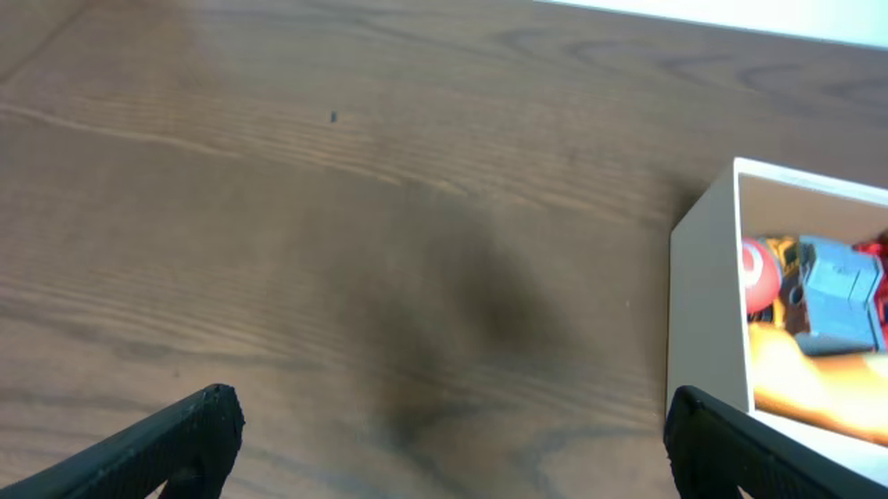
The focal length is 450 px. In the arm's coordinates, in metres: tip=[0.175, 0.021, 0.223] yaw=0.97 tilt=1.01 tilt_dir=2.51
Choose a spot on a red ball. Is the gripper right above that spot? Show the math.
Red ball: pixel (759, 275)
Going straight down, the gripper lands at: (427, 489)
Error right in the picture ≈ 0.230 m
Error up in the picture ≈ 0.131 m
Picture right, in the arm's axes = (cos(yaw), sin(yaw)) = (cos(0.97), sin(0.97)) = (0.565, 0.825)
Picture up, in the arm's axes = (-sin(yaw), cos(yaw)) = (-0.825, 0.565)
Move = error right × picture right + error up × picture up = 0.230 × (0.565, 0.825) + 0.131 × (-0.825, 0.565) = (0.022, 0.264) m
New position = tip + move = (0.175, 0.021) + (0.022, 0.264) = (0.197, 0.285) m
Length of the move = √(0.022² + 0.264²) = 0.265 m
Lined up (within 0.02 m)? 0.265 ≥ 0.02, so no
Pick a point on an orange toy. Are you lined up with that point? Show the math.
Orange toy: pixel (822, 390)
Going straight down, the gripper lands at: (427, 489)
Error right in the picture ≈ 0.246 m
Error up in the picture ≈ 0.052 m
Picture right, in the arm's axes = (cos(yaw), sin(yaw)) = (cos(0.97), sin(0.97)) = (0.565, 0.825)
Picture up, in the arm's axes = (-sin(yaw), cos(yaw)) = (-0.825, 0.565)
Move = error right × picture right + error up × picture up = 0.246 × (0.565, 0.825) + 0.052 × (-0.825, 0.565) = (0.096, 0.232) m
New position = tip + move = (0.175, 0.021) + (0.096, 0.232) = (0.271, 0.253) m
Length of the move = √(0.096² + 0.232²) = 0.251 m
Lined up (within 0.02 m)? 0.251 ≥ 0.02, so no
